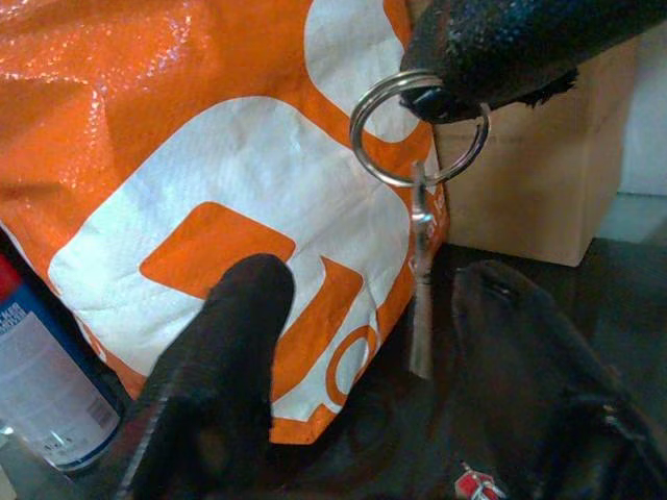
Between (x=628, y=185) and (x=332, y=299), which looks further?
(x=628, y=185)

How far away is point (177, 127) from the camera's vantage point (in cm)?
19.9

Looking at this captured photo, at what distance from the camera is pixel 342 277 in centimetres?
28.4

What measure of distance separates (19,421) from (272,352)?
0.333 m

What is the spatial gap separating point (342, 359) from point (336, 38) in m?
0.210

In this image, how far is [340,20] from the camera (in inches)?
9.39

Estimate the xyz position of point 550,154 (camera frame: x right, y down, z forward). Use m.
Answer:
(0.178, -0.080, 0.348)

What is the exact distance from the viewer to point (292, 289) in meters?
0.101

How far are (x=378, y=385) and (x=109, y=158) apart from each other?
0.253 metres

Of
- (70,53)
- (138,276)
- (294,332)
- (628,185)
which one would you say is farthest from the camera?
(628,185)

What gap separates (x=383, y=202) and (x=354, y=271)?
0.053 metres

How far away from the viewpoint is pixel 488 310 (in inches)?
3.32

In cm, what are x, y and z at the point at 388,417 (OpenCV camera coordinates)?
(3.9, 12.6, 31.9)

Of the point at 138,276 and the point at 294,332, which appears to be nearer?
the point at 138,276

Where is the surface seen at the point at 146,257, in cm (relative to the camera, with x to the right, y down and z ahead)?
(-9.4, 0.4, 21.0)

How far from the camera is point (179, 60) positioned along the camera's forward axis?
192 mm

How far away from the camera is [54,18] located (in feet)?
0.571

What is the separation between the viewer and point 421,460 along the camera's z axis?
0.944 ft

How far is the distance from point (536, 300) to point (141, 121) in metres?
0.182

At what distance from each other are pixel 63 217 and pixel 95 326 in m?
0.067

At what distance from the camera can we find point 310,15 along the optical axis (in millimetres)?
225

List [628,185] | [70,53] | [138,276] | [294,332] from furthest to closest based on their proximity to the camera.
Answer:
[628,185], [294,332], [138,276], [70,53]

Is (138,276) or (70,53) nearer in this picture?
(70,53)
